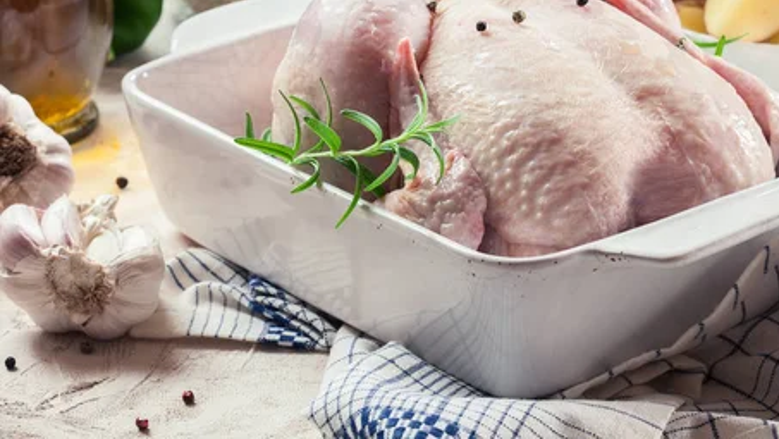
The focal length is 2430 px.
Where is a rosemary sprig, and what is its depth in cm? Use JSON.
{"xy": [349, 155], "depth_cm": 87.0}
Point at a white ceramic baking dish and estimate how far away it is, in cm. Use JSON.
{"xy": [444, 276], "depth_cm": 84.6}
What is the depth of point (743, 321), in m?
0.89
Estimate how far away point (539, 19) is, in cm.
90.0
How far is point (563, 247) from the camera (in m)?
0.84
